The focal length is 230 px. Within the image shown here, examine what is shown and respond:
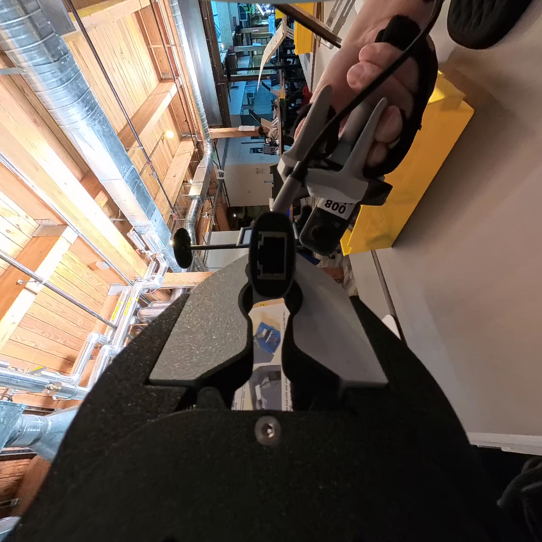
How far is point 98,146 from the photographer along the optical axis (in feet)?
7.056

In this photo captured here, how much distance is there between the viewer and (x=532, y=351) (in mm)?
224

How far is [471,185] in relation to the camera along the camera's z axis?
293 millimetres

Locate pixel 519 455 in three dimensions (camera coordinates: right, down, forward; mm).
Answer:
(213, 158, 195)

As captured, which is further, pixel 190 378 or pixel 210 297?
pixel 210 297

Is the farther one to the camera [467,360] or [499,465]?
[467,360]

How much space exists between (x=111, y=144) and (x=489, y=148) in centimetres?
295.4

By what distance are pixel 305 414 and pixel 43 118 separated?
3.866m

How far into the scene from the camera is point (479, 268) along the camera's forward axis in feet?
0.927

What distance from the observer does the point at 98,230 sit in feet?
8.075

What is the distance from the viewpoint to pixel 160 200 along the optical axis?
4518 millimetres

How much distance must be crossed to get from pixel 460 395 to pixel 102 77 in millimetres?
4973

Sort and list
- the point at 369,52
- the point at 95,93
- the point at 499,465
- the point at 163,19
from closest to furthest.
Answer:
1. the point at 369,52
2. the point at 499,465
3. the point at 95,93
4. the point at 163,19

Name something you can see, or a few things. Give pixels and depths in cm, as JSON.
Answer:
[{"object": "yellow bin", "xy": [410, 181], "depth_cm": 35.8}, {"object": "pale table", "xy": [469, 293], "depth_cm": 29.9}, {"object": "dark grey hub", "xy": [271, 258], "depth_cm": 7.6}]

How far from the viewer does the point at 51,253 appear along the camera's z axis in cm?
218.3

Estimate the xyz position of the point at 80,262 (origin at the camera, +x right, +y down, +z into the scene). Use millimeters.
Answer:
(-2383, -104, 2842)

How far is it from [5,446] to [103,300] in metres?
1.880

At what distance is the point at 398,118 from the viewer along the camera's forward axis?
0.448 feet
